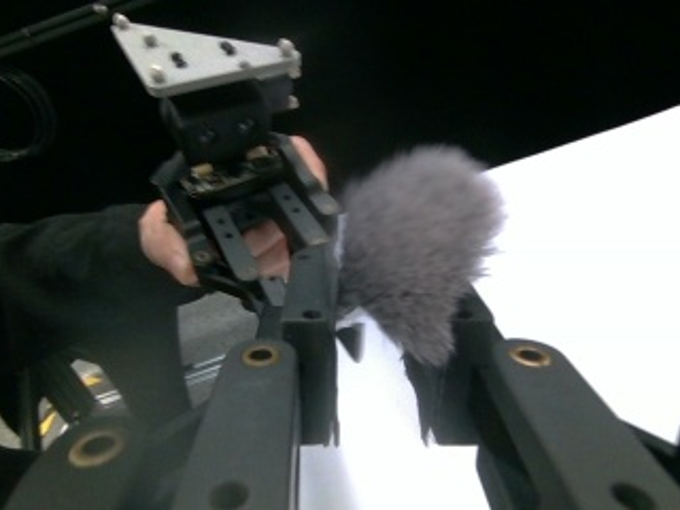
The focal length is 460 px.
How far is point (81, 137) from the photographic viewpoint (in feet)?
3.507

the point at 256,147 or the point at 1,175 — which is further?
the point at 1,175

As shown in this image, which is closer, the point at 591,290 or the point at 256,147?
the point at 256,147

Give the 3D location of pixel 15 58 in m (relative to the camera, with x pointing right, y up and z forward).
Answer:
(-0.712, 0.432, 0.984)

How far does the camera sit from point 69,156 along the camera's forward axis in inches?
42.80

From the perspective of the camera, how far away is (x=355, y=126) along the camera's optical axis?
3.434ft

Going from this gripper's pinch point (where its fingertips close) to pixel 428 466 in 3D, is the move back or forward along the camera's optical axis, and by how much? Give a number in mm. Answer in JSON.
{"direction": "forward", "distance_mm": 136}

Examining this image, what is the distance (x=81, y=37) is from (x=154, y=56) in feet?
3.225

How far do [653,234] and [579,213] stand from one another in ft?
0.206

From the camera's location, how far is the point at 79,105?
1.035m

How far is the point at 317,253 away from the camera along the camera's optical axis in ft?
0.300

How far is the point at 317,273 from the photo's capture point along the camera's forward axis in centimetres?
8.5

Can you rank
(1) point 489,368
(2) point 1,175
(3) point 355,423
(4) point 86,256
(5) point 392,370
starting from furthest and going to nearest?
(2) point 1,175 > (4) point 86,256 > (5) point 392,370 > (3) point 355,423 > (1) point 489,368

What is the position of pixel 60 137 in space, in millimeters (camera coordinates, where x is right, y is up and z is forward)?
(-663, 280, 1068)

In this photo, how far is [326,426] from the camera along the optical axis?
0.079 metres

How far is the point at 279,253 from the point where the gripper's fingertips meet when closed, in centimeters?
14.1

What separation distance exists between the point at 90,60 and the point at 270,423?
1169 mm

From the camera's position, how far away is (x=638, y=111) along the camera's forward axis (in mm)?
1047

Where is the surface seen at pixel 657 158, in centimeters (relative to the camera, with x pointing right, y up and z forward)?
(30.6, 9.3, 45.1)

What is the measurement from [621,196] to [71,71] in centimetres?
108.8

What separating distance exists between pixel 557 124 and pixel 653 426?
96.4 centimetres

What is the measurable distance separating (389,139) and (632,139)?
620mm

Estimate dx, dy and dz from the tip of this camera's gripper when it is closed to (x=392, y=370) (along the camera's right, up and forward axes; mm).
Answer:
(29, -72, 201)

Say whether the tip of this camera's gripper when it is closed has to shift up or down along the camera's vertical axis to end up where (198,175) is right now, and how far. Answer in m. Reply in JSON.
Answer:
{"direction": "up", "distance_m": 0.044}

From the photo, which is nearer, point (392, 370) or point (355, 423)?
point (355, 423)

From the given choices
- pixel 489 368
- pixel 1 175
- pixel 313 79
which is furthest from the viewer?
pixel 1 175

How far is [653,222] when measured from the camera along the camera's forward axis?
1.216ft
